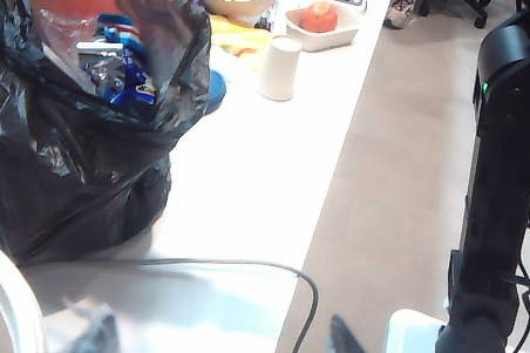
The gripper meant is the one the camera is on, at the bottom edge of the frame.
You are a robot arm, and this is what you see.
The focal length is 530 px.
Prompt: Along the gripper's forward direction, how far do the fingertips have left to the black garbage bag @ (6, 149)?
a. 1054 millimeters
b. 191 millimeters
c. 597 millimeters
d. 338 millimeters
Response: d

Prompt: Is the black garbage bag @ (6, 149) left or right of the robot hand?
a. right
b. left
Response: b

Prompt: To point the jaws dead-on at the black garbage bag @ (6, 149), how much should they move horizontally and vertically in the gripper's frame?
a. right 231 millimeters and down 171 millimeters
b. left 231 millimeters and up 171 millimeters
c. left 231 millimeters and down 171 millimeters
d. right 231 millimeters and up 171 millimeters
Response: c

